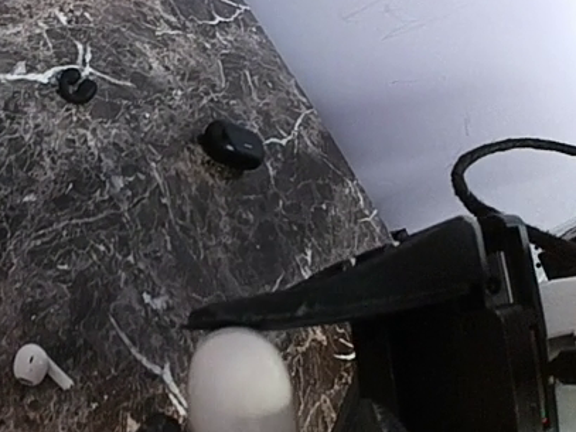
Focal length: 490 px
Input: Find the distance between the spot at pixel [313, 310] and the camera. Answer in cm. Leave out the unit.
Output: 11.3
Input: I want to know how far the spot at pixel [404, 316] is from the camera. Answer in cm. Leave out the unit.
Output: 15.9
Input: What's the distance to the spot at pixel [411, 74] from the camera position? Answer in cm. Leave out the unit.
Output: 68.2
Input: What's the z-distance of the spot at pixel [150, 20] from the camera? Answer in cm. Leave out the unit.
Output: 41.2
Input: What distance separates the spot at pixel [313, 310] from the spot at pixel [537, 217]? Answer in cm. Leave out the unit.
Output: 67.9
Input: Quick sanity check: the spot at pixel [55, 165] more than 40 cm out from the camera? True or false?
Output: false
